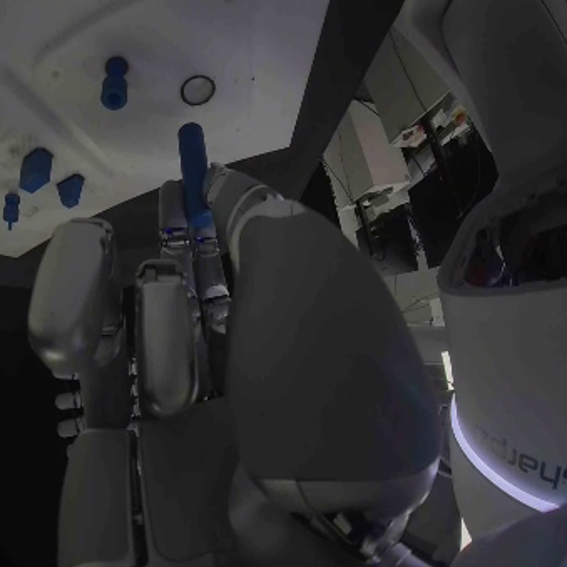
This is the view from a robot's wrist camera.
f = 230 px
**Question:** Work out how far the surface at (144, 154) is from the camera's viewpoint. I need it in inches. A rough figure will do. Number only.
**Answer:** 6

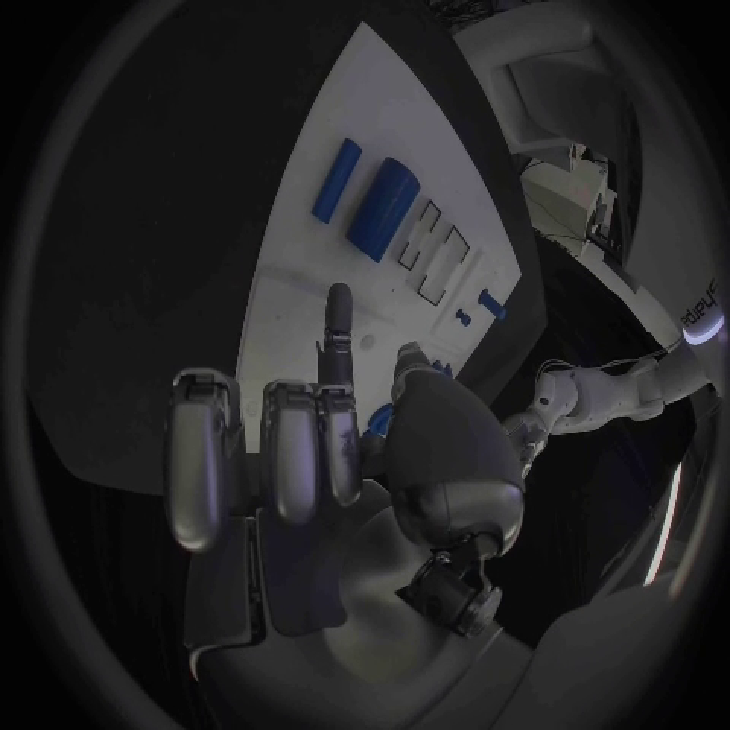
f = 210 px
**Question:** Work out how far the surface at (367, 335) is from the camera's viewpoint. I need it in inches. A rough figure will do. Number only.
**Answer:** 9

